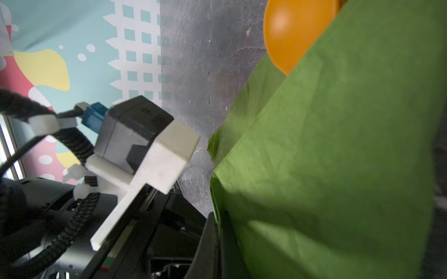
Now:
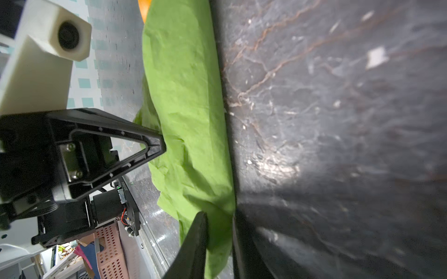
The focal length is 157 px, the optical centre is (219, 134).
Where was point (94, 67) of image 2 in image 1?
[158, 63]
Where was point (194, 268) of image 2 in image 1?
on the gripper
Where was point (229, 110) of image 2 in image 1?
moved
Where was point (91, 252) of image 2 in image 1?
hidden
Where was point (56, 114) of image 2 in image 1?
moved
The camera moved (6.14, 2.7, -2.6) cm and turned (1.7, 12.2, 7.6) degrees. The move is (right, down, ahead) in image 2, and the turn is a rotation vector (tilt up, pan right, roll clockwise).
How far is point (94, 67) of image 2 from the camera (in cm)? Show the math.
Match in image 1: (158, 63)
Lens distortion: small, but non-square pixels can throw off triangulation
Depth: about 53.9 cm
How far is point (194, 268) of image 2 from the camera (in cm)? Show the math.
Match in image 1: it moves with the camera, so can't triangulate
Depth: about 5.9 cm
